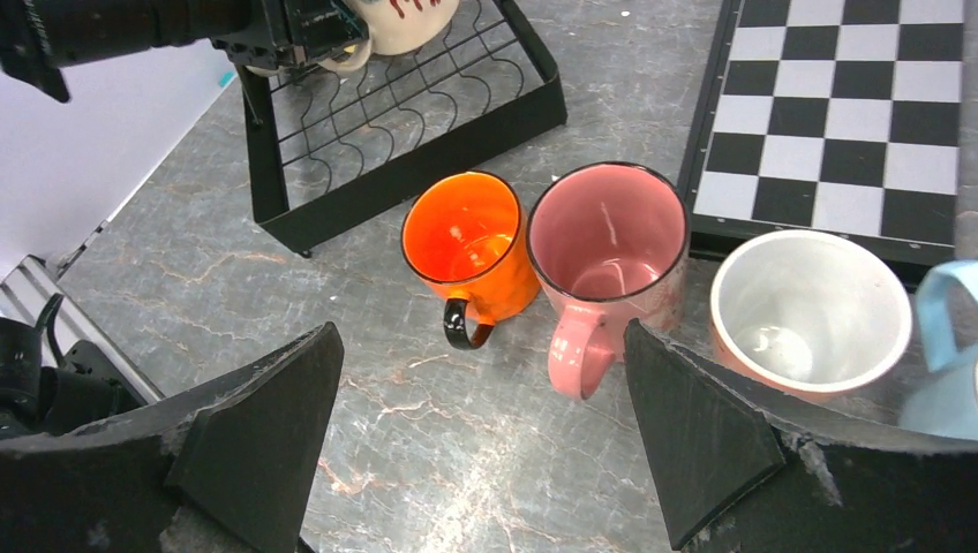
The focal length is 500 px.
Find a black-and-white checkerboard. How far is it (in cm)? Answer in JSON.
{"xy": [824, 152], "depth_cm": 33.2}
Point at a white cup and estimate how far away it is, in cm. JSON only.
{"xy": [396, 37], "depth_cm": 38.7}
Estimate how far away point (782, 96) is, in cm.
35.9
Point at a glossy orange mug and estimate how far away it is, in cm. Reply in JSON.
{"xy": [463, 233], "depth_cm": 40.0}
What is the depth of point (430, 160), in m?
0.419
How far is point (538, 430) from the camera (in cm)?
34.8
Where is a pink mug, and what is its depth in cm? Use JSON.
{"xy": [609, 216], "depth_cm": 31.8}
